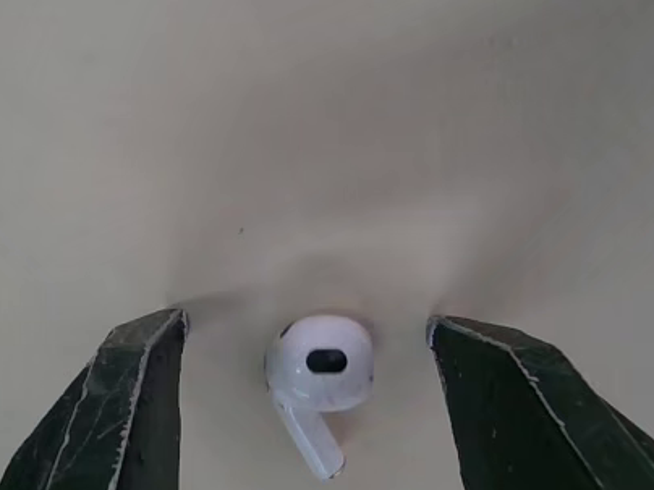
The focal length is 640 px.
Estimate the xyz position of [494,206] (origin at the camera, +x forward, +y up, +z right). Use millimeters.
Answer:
(104, 6, 26)

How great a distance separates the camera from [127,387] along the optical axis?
76 millimetres

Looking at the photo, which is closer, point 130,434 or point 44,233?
point 130,434

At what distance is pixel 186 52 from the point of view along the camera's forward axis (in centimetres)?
9.3

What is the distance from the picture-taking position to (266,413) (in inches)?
4.06

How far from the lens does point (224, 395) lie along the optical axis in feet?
0.32

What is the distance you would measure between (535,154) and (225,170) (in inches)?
1.89

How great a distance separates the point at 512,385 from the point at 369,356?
0.073 ft

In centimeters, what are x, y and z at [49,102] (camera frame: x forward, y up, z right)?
(9.4, 2.2, -4.2)

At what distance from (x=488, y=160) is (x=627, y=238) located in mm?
27

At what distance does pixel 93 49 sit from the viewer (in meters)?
0.09

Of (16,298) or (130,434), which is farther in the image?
(16,298)

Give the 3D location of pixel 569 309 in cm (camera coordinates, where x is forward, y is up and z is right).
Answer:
(11.0, -1.1, 4.0)

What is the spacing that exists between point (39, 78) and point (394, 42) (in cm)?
5.3

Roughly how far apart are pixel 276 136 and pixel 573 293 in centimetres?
5.6

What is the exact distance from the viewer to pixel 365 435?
0.345 ft

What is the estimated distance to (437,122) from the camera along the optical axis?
99mm

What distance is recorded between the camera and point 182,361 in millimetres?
92

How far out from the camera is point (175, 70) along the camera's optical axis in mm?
94

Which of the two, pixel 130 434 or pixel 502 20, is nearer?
pixel 130 434

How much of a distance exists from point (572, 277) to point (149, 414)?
7.1cm
